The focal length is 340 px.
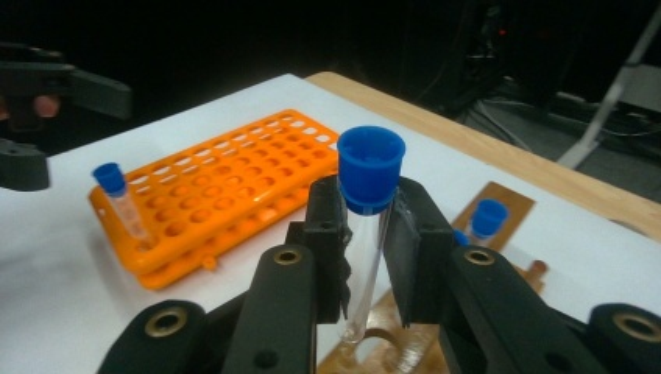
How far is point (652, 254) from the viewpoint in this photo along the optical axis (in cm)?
31.3

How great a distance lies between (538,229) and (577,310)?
8.8cm

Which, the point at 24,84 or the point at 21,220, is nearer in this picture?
the point at 24,84

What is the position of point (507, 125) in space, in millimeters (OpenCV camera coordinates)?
(904, -311, 1718)

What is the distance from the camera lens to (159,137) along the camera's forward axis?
477mm

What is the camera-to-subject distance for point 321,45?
63.48 inches

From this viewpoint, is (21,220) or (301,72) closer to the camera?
(21,220)

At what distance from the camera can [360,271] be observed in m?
0.09

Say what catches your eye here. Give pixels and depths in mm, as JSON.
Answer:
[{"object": "blue-capped tube", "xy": [367, 226], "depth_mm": 82}]

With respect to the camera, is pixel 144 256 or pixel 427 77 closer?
pixel 144 256

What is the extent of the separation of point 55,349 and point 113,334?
0.04m

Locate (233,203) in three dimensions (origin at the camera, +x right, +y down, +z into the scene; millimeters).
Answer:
(-87, 15, 305)

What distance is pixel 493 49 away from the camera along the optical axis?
175.5cm

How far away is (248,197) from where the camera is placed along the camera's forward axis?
314 mm

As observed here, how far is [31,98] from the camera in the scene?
0.23 meters

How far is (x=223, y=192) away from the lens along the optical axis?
1.022 ft

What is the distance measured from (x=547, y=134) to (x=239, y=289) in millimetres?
1808

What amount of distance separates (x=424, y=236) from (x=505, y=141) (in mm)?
1757
